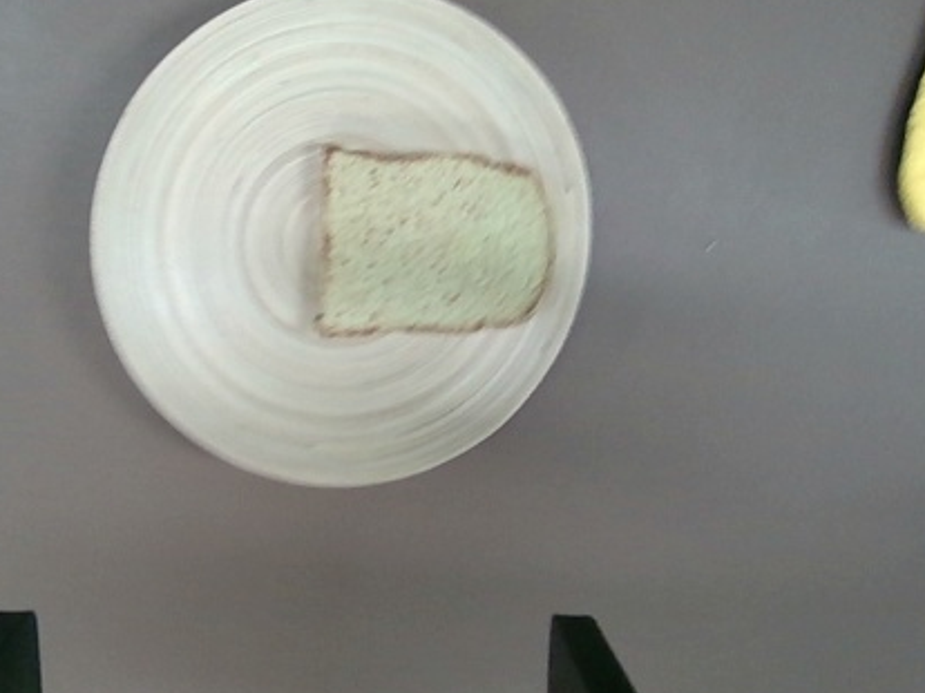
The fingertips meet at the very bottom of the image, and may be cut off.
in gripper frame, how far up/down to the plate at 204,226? 98 millimetres up
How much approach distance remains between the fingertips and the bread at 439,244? Around 380 millimetres
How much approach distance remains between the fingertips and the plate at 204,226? Around 373 millimetres
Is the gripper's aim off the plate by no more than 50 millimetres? No
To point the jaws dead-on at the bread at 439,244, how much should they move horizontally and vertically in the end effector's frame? 65 millimetres right, then 87 millimetres up
